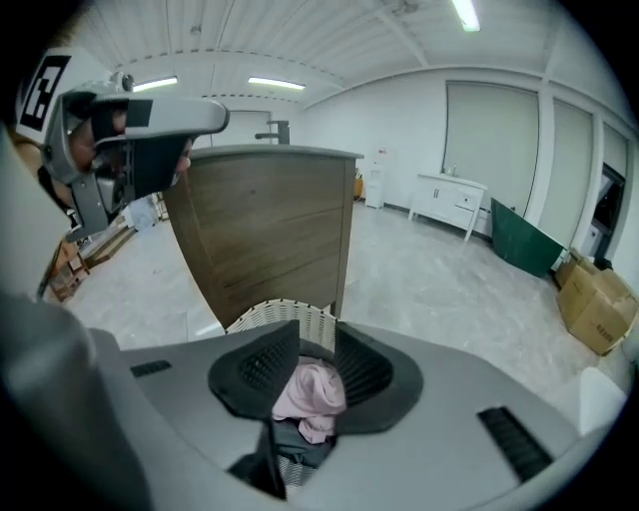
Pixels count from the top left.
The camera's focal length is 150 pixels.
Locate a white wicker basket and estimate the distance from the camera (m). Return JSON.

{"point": [275, 314], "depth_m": 0.38}

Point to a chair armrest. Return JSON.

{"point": null}

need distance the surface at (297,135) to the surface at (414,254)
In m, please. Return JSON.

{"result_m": 4.85}

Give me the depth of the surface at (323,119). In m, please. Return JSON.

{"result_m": 3.37}

